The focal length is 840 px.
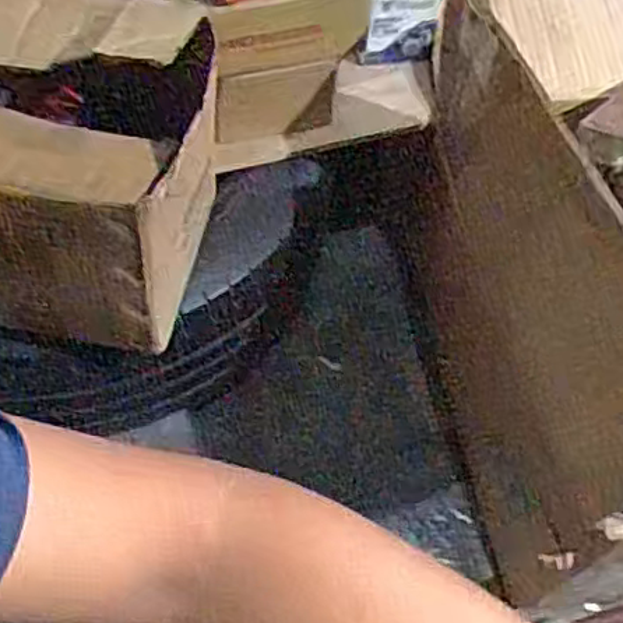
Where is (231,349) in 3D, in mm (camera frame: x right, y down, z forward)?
(-78, 38, 812)

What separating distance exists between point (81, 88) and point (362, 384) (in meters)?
0.388

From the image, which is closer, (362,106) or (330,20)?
(330,20)

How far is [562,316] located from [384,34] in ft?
1.283

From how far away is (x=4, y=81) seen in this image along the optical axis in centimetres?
62.4

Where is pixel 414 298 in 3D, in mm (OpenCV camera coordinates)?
(100, -13, 824)

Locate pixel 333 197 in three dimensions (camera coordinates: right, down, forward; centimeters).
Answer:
(2.1, -11.4, 85.0)

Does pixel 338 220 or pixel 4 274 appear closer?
pixel 4 274

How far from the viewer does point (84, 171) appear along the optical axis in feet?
1.892

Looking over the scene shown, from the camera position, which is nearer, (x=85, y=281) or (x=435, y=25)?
(x=85, y=281)

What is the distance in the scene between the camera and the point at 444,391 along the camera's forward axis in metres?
0.824

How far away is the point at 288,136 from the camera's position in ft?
2.865

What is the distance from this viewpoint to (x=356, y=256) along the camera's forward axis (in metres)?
0.840

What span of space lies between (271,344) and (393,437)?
15.3 cm

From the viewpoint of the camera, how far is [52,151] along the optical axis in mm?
592

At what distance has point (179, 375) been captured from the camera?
800mm

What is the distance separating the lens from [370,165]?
85.9 cm

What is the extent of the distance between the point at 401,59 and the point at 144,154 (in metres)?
0.446

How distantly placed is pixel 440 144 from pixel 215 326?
0.284m

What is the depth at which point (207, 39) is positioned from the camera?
2.055 ft

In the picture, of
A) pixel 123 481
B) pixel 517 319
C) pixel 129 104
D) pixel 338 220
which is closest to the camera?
pixel 123 481

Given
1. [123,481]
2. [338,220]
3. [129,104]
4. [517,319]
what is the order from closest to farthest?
[123,481] → [129,104] → [517,319] → [338,220]

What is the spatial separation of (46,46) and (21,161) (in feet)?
0.387
